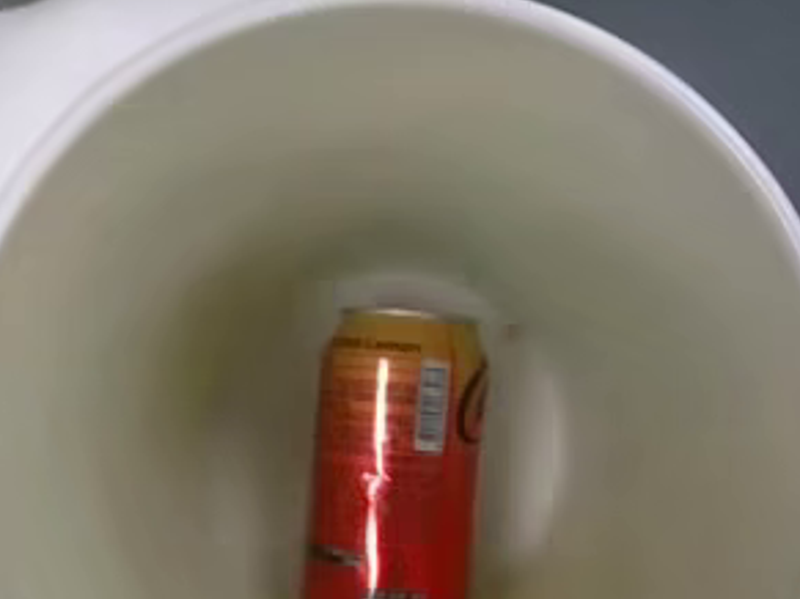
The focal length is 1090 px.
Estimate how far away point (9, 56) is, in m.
0.512
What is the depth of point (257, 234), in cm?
38.4
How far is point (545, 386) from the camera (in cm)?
47.0
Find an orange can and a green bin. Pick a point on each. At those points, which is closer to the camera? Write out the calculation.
Orange can: pixel (397, 471), depth ≈ 38.8 cm
Green bin: pixel (83, 317), depth ≈ 31.4 cm
Comparison: 31.4 < 38.8
Closer to the camera: green bin
